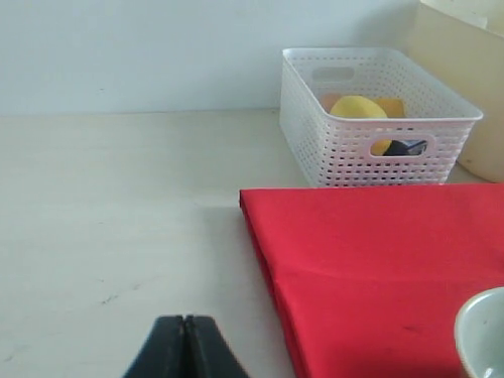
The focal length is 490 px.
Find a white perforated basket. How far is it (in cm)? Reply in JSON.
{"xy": [330, 145], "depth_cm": 46.3}
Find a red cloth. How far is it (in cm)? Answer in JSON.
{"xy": [372, 269], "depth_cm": 38.4}
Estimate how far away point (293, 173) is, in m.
0.543
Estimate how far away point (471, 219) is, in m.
0.434
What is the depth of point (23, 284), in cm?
39.3
